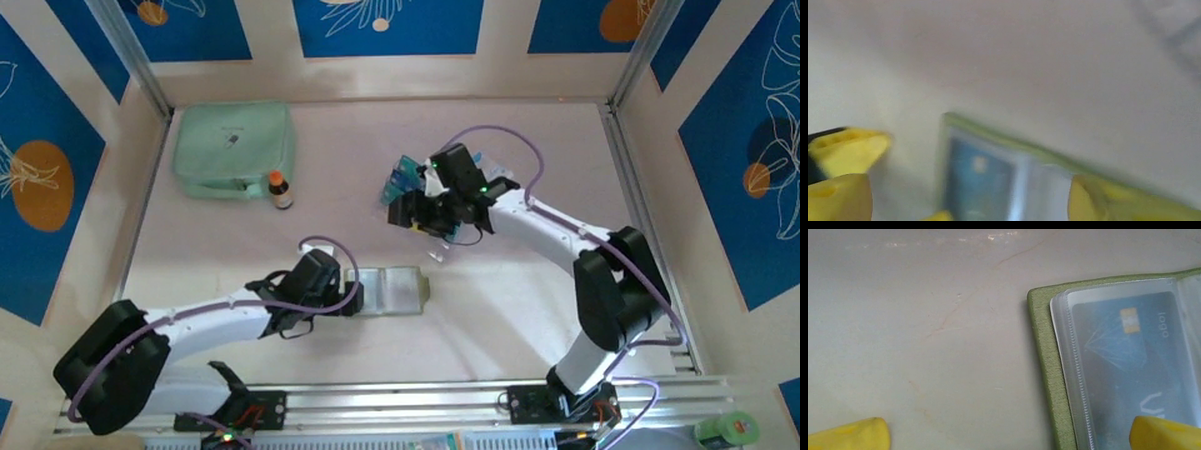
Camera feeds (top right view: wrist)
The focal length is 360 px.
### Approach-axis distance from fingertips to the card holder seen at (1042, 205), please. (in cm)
8 cm along the approach axis.

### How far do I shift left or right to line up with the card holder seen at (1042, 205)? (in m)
Just about 0.04 m to the right.

